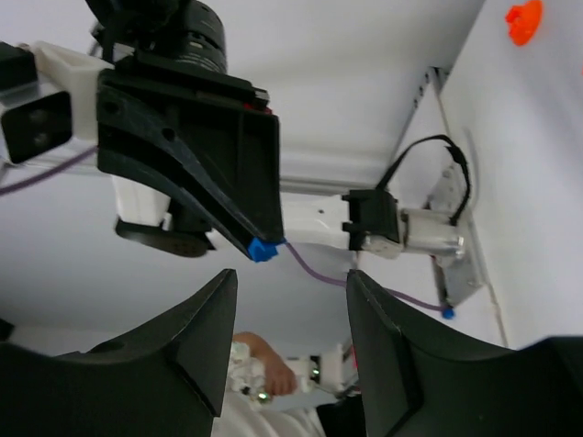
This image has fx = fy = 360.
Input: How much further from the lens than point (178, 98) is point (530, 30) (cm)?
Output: About 18.5 centimetres.
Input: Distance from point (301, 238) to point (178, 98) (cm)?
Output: ~31.0 centimetres
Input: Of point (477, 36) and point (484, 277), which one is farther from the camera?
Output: The more distant is point (477, 36).
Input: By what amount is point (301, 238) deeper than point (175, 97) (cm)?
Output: by 28.7 centimetres
